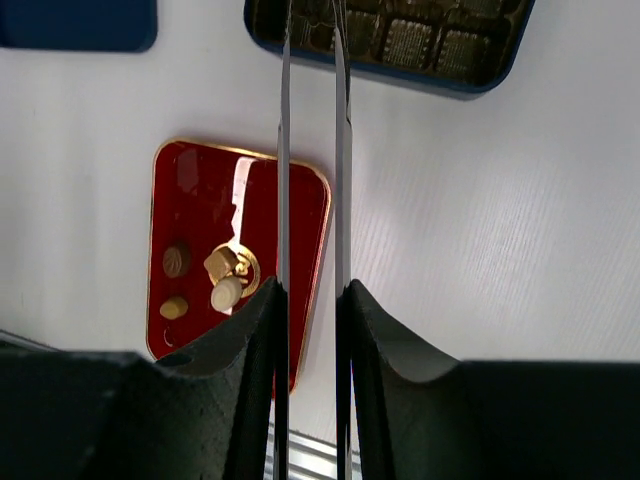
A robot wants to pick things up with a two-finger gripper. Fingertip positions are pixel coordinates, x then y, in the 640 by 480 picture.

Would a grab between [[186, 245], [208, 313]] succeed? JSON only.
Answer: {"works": false, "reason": "misses"}

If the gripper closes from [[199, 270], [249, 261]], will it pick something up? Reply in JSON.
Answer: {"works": true}

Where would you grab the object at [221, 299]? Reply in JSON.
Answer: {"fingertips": [[215, 241], [233, 311]]}

